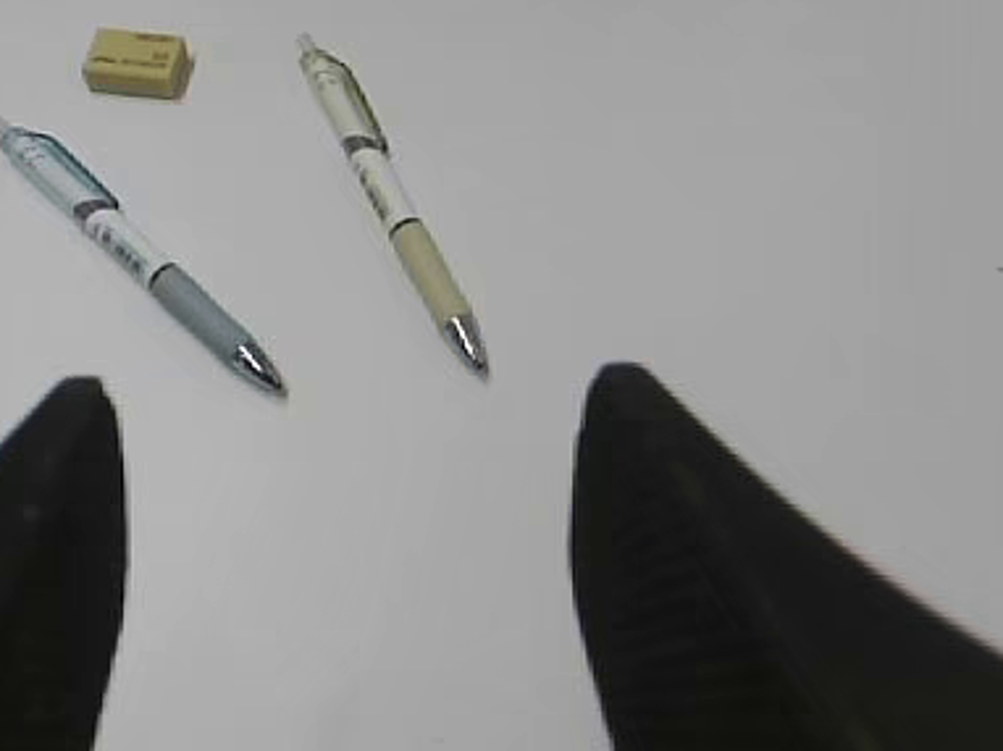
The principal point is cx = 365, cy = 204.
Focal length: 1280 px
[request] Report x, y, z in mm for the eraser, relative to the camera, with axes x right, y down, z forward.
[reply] -79, -50, 445
